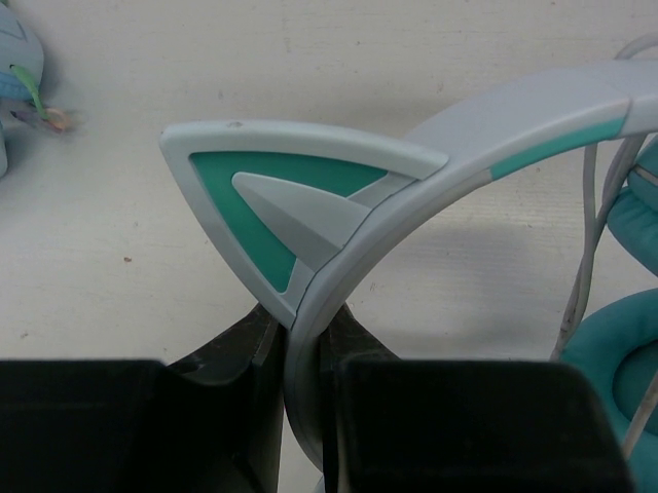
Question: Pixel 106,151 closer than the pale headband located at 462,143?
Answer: No.

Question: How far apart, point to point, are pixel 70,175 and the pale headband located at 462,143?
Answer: 360 millimeters.

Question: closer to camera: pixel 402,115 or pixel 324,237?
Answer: Pixel 324,237.

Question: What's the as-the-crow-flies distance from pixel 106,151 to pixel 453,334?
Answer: 312 millimeters.

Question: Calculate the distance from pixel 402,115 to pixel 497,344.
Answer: 175 millimeters.

